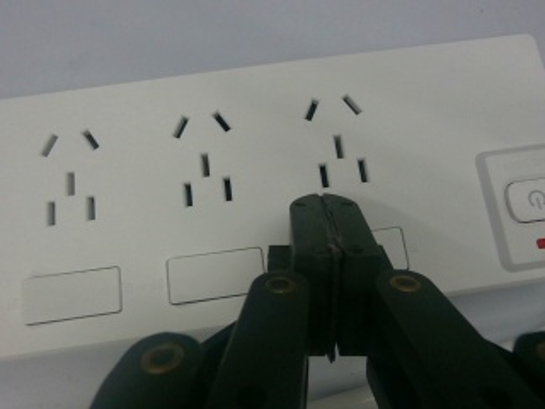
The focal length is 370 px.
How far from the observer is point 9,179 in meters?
0.122

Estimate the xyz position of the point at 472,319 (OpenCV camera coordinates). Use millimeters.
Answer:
(72, 42, 130)

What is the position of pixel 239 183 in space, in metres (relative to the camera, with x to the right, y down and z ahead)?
(-0.010, -0.007, 0.119)

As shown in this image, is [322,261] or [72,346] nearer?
[322,261]

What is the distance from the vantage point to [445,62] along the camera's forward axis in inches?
4.90

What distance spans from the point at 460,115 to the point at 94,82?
0.469ft

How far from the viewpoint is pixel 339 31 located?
15.7 centimetres

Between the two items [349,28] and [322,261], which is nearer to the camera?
[322,261]

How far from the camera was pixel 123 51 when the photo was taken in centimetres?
15.9

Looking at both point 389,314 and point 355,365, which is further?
point 355,365

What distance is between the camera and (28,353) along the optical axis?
0.112 meters

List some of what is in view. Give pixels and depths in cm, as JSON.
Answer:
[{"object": "power strip", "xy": [269, 109], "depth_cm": 12.4}]

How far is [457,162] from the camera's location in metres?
0.117

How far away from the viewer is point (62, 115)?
127 mm

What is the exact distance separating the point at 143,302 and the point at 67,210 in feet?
0.127

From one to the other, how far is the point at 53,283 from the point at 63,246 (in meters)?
0.012

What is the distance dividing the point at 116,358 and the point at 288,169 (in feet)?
0.297

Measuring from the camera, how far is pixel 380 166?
11.8cm
